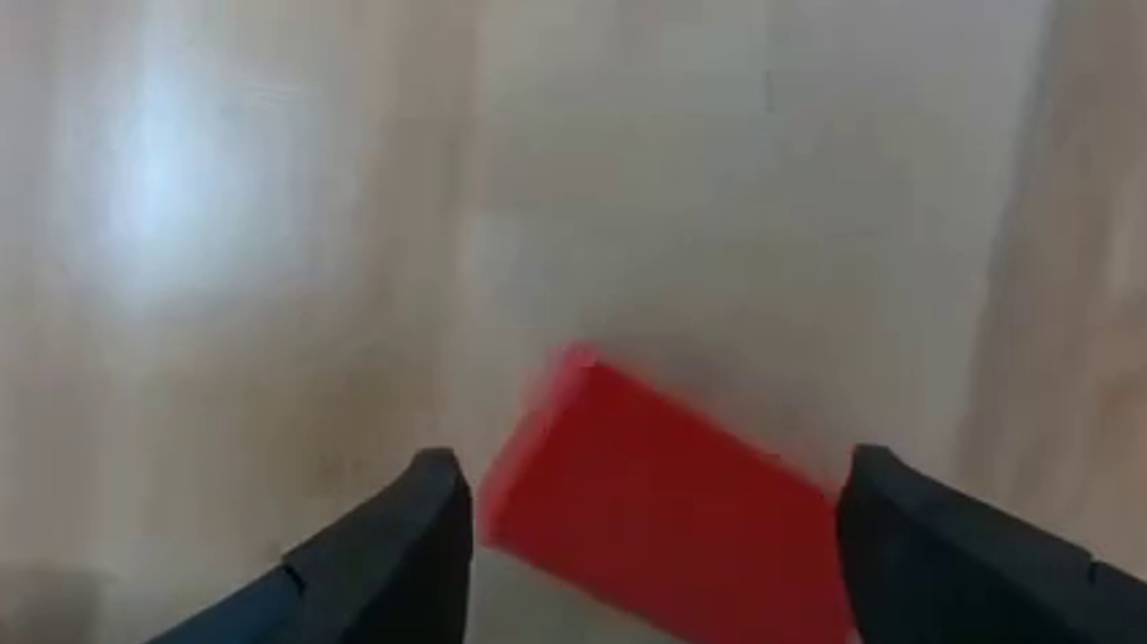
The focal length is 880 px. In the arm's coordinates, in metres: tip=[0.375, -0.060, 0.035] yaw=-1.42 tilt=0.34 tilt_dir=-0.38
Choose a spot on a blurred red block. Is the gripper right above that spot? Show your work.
Blurred red block: at (675, 523)
Going straight down, the gripper lands at: (627, 476)
Error right in the picture: about 0.007 m
Error up in the picture: about -0.007 m
Picture right, in the arm's axes = (cos(yaw), sin(yaw)) = (cos(-1.42), sin(-1.42)) = (0.150, -0.989)
Picture up, in the arm's axes = (-sin(yaw), cos(yaw)) = (0.989, 0.150)
Move = error right * picture right + error up * picture up = 0.007 * (0.150, -0.989) + (-0.007) * (0.989, 0.150) = (-0.006, -0.008) m
Goal = tip + move = (0.375, -0.060) + (-0.006, -0.008) = (0.369, -0.068) m
Distance to move = sqrt((-0.006)^2 + (-0.008)^2) = 0.010 m
Lined up (within 0.02 m)? 0.010 < 0.02, so yes
